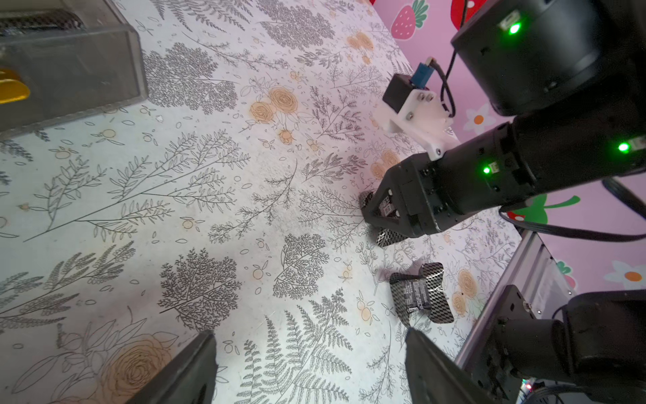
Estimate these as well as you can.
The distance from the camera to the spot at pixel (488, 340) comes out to 299 mm.
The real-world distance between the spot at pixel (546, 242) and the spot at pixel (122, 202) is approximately 731 mm.
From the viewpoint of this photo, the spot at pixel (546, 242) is 491 mm away.
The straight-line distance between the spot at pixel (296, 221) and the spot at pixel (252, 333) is 104 mm.
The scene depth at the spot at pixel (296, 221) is 240 mm.
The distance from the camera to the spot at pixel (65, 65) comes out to 158 mm.
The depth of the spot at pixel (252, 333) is 182 mm.
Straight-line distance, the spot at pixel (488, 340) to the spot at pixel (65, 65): 500 mm.
